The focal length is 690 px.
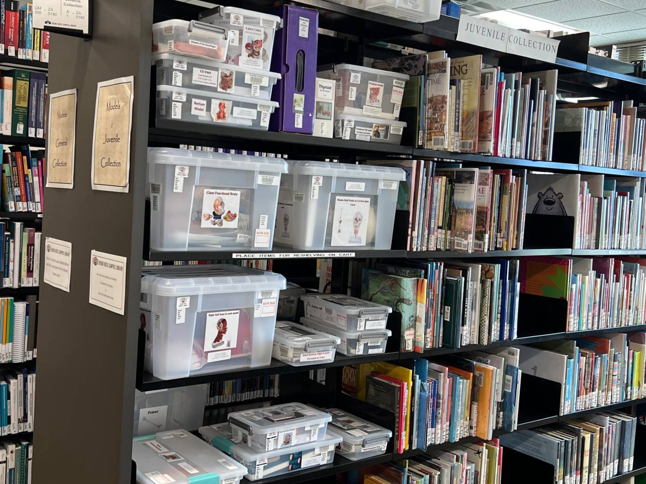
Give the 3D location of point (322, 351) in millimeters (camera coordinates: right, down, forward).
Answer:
(-3, 336, 2123)

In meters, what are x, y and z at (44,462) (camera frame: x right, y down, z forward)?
(-0.88, 0.70, 2.13)

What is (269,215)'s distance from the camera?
2000mm

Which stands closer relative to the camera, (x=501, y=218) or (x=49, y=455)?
(x=49, y=455)

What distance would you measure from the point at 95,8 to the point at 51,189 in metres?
0.60

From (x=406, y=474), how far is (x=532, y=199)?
4.32 feet

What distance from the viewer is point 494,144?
254cm

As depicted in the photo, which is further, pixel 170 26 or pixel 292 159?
pixel 292 159

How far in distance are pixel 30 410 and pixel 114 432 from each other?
1.60m

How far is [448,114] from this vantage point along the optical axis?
2.39 meters

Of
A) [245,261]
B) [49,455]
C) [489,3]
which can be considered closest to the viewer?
[49,455]

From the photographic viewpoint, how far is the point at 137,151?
1.64 meters

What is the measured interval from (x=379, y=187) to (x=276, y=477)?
96 cm

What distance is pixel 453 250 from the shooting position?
2.48 meters

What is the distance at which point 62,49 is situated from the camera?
2.07 meters

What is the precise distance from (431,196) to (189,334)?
103 cm

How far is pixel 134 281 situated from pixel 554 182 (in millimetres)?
1953

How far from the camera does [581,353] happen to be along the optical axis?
3.11m

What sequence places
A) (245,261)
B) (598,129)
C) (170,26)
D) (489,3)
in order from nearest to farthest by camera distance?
(170,26) < (245,261) < (598,129) < (489,3)

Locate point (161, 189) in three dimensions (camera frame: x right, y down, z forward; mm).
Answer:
(-420, -136, 1757)

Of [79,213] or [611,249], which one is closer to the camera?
[79,213]

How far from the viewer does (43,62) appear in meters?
3.09

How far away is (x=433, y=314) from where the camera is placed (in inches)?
97.2
